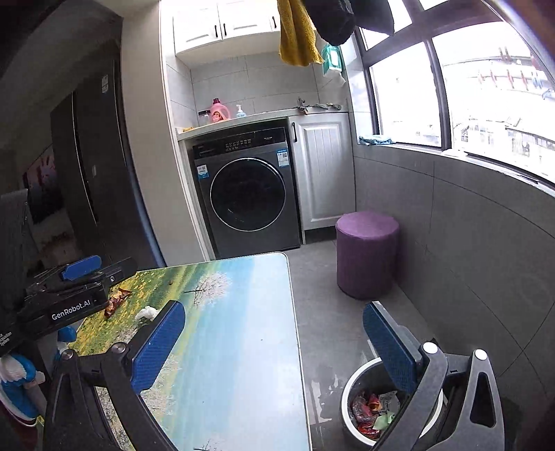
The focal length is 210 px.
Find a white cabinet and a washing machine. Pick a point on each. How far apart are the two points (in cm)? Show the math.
White cabinet: pixel (324, 170), depth ≈ 131.8 cm
Washing machine: pixel (248, 194), depth ≈ 131.2 cm
Gap in the image plane ≈ 52.1 cm
Depth gap = 131.8 - 131.2 = 0.6 cm
Total distance = sqrt(gap in the image plane^2 + depth gap^2) = sqrt(52.1^2 + 0.6^2) = 52.1 cm
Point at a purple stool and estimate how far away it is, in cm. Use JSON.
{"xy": [368, 253], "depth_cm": 84.0}
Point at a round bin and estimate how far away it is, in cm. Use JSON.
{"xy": [350, 392], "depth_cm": 37.8}
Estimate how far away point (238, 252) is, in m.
1.488
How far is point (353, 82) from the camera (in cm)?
98.0
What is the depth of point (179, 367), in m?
0.284
